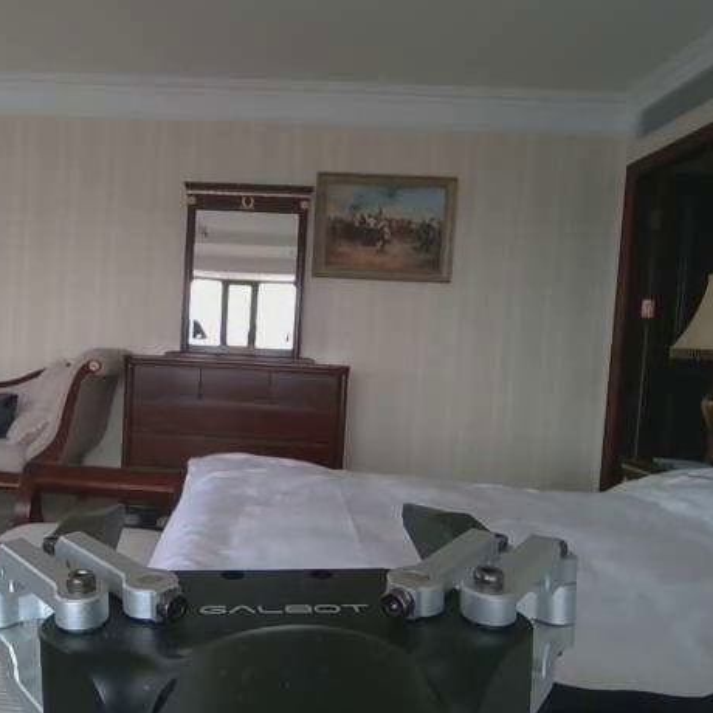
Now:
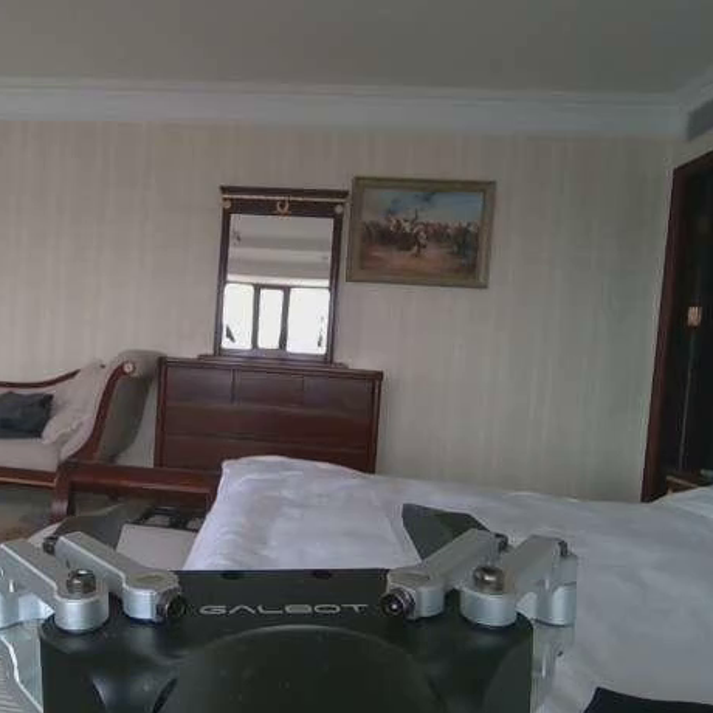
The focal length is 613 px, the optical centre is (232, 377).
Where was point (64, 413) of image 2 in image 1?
[29, 412]
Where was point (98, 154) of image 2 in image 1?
[60, 149]
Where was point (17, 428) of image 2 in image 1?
out of view
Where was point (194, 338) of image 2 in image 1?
[161, 335]
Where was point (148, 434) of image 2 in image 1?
[115, 433]
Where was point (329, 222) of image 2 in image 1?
[294, 218]
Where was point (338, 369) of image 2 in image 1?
[305, 365]
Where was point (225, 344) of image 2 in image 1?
[192, 341]
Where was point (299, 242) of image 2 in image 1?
[265, 238]
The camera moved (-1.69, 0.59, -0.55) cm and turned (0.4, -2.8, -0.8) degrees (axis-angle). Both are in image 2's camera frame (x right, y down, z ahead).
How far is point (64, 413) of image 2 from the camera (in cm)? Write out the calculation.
Same point in image 1: (29, 412)
Lens distortion: small
With the camera's turn undone = (29, 412) rotated by (-0.4, 2.8, 0.8) degrees = (61, 413)
Disparity in x = 61 − 64 = -3 px, too small to triangulate
Depth ≈ 330.0 cm
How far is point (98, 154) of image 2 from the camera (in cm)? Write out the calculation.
Same point in image 1: (60, 149)
Lens distortion: small
With the camera's turn undone = (60, 149) rotated by (-0.4, 2.8, 0.8) degrees = (95, 154)
Disparity in x = 95 − 98 = -3 px, too small to triangulate
Depth ≈ 372.4 cm
